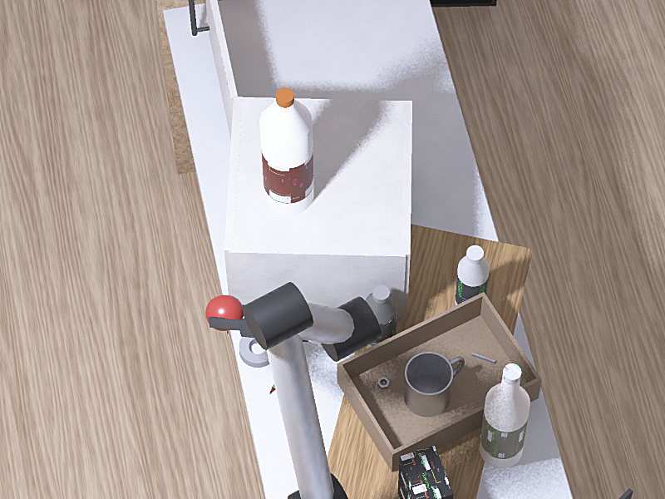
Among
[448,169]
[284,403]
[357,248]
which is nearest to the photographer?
[284,403]

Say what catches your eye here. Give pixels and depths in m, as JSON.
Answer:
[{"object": "mug", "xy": [430, 382], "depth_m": 3.931}]

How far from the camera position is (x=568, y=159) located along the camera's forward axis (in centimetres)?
489.5

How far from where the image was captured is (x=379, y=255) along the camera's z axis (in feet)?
12.50

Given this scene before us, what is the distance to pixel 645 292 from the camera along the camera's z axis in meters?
4.72

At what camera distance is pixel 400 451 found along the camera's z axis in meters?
3.79

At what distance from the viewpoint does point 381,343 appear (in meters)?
3.89

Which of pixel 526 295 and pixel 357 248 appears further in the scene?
pixel 526 295

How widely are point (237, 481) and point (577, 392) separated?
736 millimetres

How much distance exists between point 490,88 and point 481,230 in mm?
956

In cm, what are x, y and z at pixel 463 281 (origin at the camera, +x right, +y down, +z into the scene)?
(23.3, 5.7, 391.4)

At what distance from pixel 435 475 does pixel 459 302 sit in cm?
42.2

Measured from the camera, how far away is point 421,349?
396.9 cm

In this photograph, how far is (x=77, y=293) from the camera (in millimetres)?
4730

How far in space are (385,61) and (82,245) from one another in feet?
2.93

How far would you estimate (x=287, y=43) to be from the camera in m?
4.31

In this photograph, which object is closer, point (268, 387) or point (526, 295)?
point (268, 387)

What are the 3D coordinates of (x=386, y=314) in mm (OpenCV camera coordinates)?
(96, 115, 3878)
